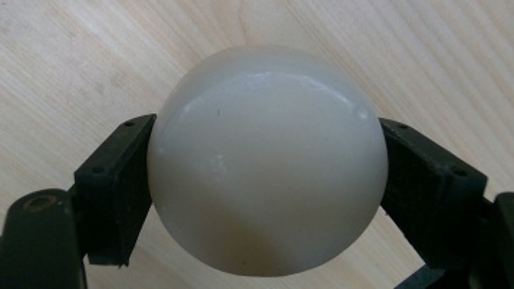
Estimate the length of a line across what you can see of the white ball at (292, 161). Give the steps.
Actual size ≈ 6.2 cm
Edges: (148, 161), (386, 161)
Size in the image = 386 − 148 = 238 px
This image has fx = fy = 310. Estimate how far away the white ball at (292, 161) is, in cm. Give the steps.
Distance from the camera = focal length × actual size / size in the image = 310 × 6.2 / 238 = 8.1 cm
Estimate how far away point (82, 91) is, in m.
0.162
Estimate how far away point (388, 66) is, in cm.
17.0
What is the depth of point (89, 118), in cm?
16.6
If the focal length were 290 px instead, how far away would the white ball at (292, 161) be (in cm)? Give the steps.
Distance from the camera = focal length × actual size / size in the image = 290 × 6.2 / 238 = 7.6 cm
